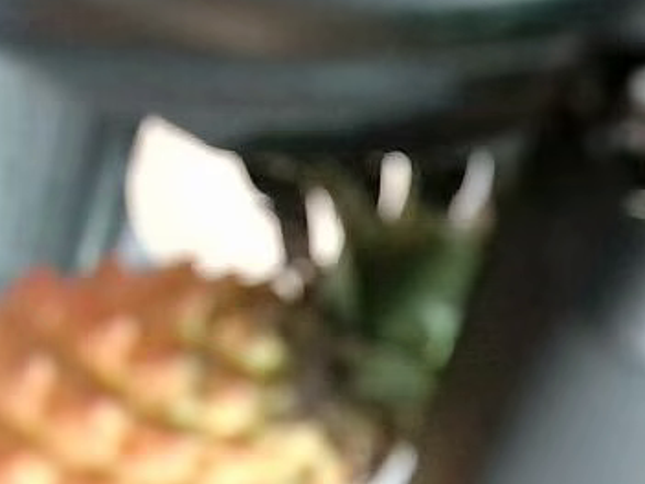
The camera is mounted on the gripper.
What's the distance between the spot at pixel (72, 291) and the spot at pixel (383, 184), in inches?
2.6 in
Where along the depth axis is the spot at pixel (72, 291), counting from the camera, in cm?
10.3 cm
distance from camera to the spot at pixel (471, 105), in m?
0.066 m
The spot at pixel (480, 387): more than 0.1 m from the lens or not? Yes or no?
no
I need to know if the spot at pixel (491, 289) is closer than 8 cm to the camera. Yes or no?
yes
